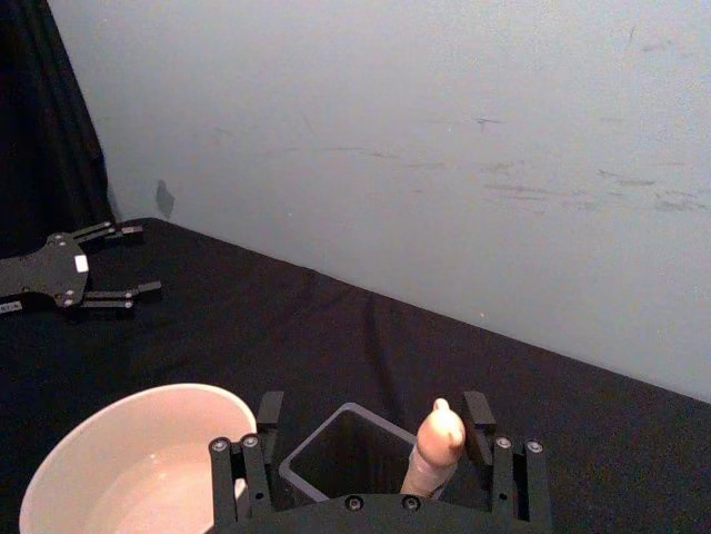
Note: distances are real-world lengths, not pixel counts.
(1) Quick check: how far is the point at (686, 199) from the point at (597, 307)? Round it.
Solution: 0.12 m
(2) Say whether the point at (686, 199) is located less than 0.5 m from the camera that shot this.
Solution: yes
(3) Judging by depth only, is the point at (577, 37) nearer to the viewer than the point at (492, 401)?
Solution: yes
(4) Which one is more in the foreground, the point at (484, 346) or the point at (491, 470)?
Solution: the point at (491, 470)
